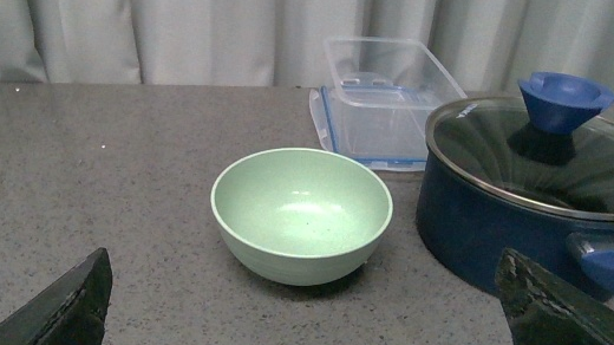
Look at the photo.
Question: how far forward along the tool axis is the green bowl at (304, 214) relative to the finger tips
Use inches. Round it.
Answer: Approx. 10 inches

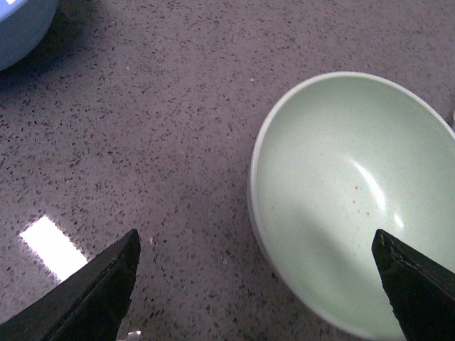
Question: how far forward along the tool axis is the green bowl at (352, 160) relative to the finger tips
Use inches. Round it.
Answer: Approx. 4 inches

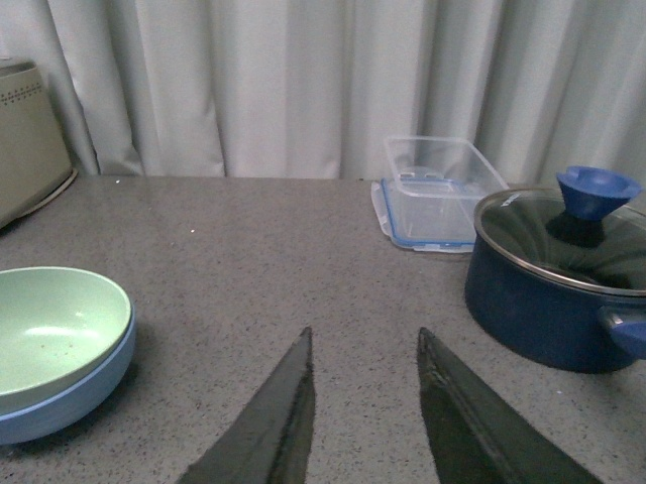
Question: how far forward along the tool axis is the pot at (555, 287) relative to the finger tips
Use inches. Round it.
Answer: Approx. 7 inches

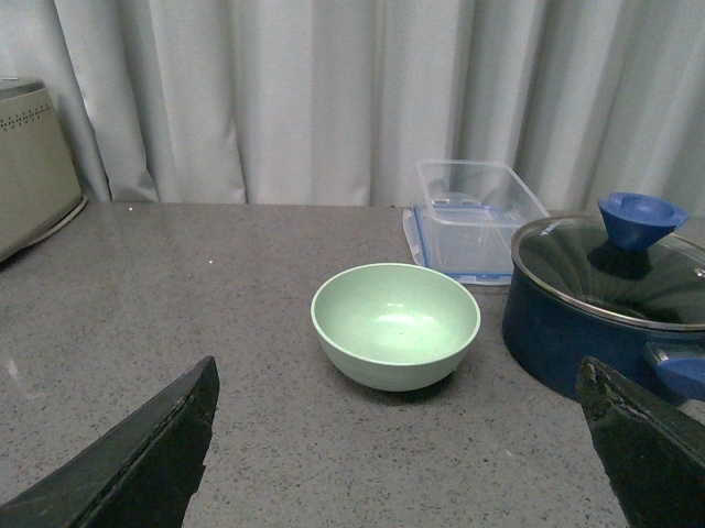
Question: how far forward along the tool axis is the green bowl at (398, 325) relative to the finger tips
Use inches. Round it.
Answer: Approx. 10 inches

